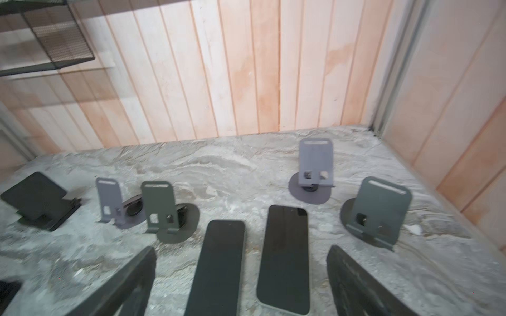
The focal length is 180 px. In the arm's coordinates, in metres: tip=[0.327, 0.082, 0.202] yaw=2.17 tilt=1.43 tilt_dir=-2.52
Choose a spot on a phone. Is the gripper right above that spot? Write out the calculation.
Phone: at (283, 275)
Spot straight below the gripper: below the picture
Gap right in the picture ≈ 0.036 m
Gap up in the picture ≈ 0.063 m
Picture right, in the arm's axes = (cos(yaw), sin(yaw)) = (cos(2.17), sin(2.17)) = (-0.564, 0.826)
Picture up, in the arm's axes = (-sin(yaw), cos(yaw)) = (-0.826, -0.564)
Move = gap right × picture right + gap up × picture up = 0.036 × (-0.564, 0.826) + 0.063 × (-0.826, -0.564) = (-0.072, -0.006) m
Target = tip + move = (0.327, 0.082) + (-0.072, -0.006) = (0.255, 0.076) m
Length of the move = √((-0.072)² + (-0.006)²) = 0.072 m
Lined up (within 0.02 m)? 0.072 ≥ 0.02, so no
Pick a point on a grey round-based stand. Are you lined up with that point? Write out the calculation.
Grey round-based stand: at (319, 196)
Spot straight below the gripper: below the picture
Gap right in the picture ≈ 0.131 m
Gap up in the picture ≈ 0.190 m
Picture right, in the arm's axes = (cos(yaw), sin(yaw)) = (cos(2.17), sin(2.17)) = (-0.564, 0.826)
Picture up, in the arm's axes = (-sin(yaw), cos(yaw)) = (-0.826, -0.564)
Move = gap right × picture right + gap up × picture up = 0.131 × (-0.564, 0.826) + 0.190 × (-0.826, -0.564) = (-0.231, 0.001) m
Target = tip + move = (0.327, 0.082) + (-0.231, 0.001) = (0.096, 0.083) m
Length of the move = √((-0.231)² + 0.001²) = 0.231 m
Lined up (within 0.02 m)? 0.231 ≥ 0.02, so no
